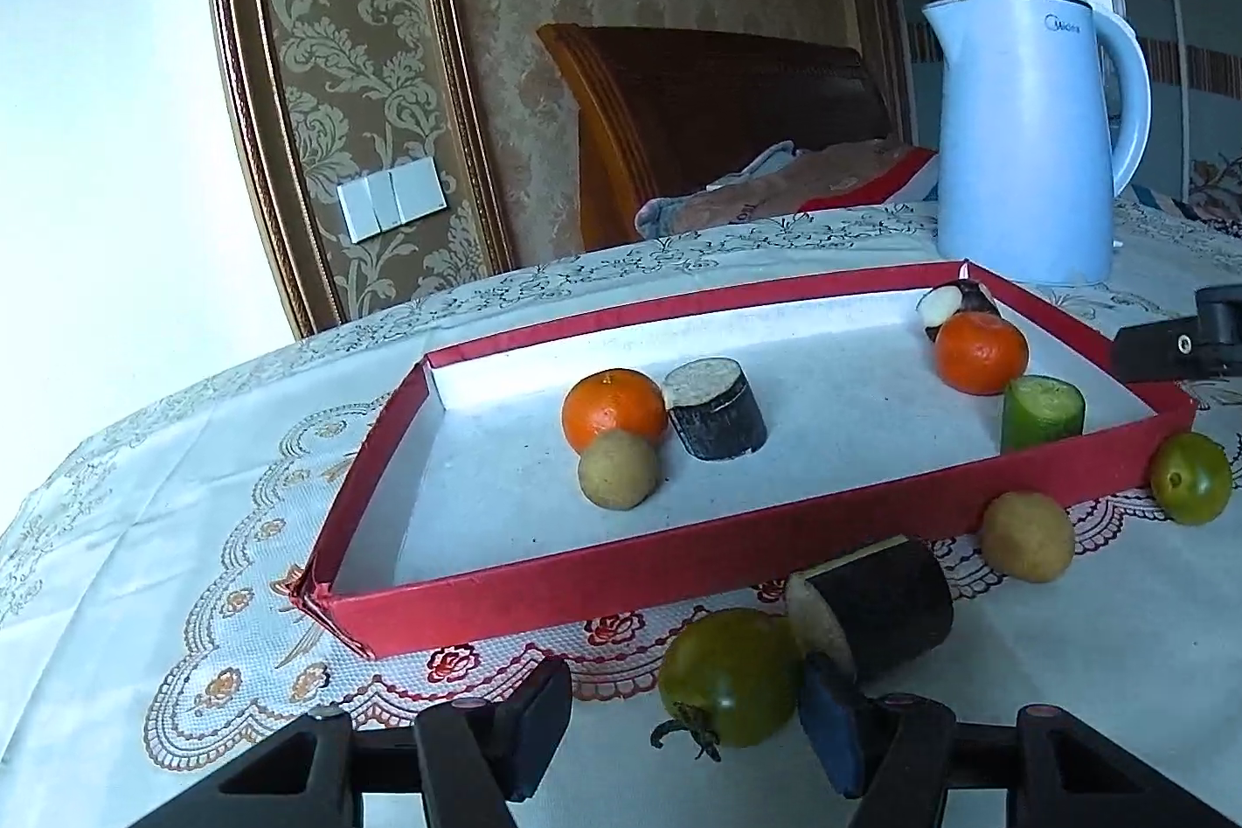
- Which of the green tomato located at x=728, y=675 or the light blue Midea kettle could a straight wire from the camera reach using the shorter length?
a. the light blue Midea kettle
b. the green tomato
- b
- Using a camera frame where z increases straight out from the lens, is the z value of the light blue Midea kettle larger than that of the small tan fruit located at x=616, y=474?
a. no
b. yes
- b
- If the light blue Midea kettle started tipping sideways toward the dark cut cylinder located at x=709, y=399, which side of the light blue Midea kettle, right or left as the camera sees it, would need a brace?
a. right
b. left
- b
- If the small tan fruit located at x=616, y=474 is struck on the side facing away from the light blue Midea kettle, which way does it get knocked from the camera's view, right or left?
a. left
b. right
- b
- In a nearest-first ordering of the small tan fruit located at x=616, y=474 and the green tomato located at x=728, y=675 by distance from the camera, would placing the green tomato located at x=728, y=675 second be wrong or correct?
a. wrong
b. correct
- a
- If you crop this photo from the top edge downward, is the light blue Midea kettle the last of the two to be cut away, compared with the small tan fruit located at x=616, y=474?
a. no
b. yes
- a
